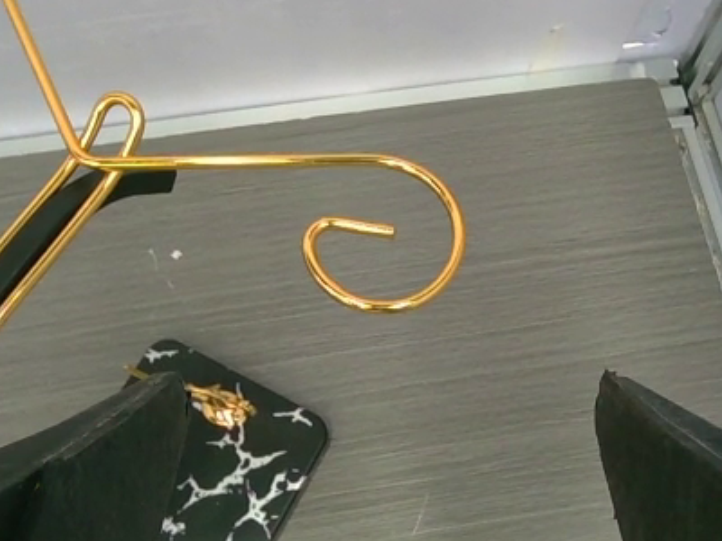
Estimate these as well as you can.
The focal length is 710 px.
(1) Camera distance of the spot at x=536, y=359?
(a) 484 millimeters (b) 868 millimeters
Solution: (a)
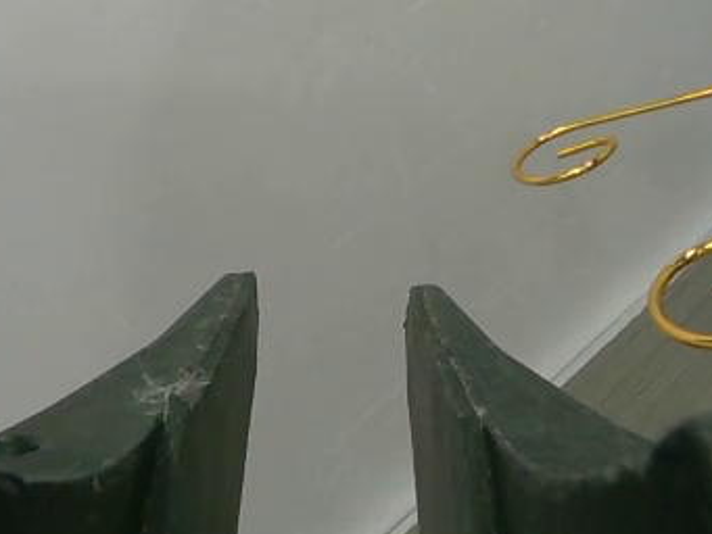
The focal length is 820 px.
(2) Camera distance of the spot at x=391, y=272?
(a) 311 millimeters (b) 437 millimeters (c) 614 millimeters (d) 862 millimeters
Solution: (c)
